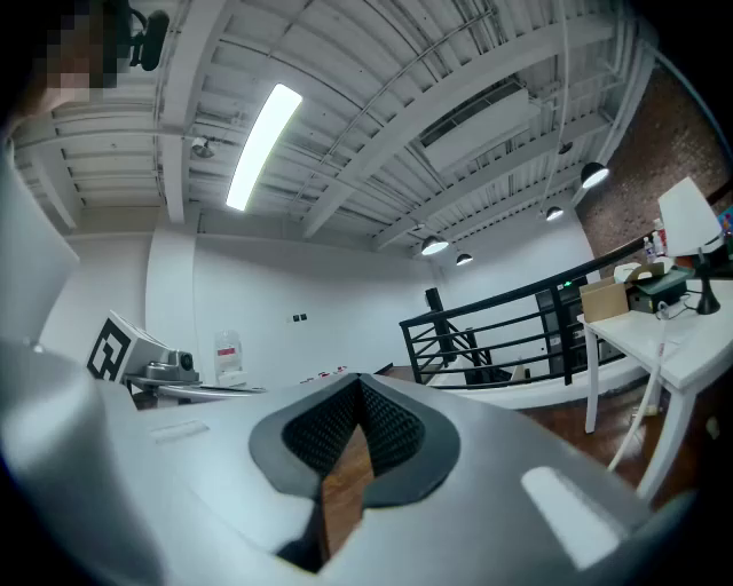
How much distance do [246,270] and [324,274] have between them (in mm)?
1270

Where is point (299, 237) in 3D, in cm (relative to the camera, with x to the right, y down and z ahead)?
(-104.6, -84.3, 276.6)

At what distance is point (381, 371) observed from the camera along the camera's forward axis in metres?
3.231

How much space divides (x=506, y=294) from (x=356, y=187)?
200.3 cm

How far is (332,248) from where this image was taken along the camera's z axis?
3240 millimetres

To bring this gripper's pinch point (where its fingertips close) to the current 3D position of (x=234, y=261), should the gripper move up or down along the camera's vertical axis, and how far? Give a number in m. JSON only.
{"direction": "up", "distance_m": 0.398}

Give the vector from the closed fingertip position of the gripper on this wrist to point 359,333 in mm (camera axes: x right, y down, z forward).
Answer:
(-43, 798, 3021)

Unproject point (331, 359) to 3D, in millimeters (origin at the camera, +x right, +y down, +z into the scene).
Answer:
(-475, 1145, 2594)

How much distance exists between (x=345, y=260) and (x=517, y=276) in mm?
5567

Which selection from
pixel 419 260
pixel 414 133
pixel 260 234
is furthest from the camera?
pixel 419 260

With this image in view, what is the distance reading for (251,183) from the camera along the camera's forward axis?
115.7 cm

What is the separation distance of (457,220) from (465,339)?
10.376 ft

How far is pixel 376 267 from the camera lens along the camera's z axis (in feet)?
13.119

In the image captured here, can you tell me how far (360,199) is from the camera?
274.5 cm

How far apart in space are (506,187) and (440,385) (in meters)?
4.394

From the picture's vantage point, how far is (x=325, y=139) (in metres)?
1.533

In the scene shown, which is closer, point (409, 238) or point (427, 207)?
point (427, 207)

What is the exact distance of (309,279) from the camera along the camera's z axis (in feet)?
8.996

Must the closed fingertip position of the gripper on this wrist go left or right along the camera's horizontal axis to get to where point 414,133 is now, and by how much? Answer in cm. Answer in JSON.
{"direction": "right", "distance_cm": 53.6}

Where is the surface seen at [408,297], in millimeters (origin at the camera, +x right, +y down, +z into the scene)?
(1268, 259, 4621)

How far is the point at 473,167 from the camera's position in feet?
7.701

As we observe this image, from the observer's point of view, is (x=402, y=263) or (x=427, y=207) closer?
(x=427, y=207)

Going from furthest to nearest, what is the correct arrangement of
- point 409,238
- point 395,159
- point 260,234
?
point 409,238
point 260,234
point 395,159

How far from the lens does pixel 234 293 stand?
190.9 cm

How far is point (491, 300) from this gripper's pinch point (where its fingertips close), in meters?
1.553

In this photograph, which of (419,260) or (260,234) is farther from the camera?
(419,260)

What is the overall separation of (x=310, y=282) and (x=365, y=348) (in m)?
1.569
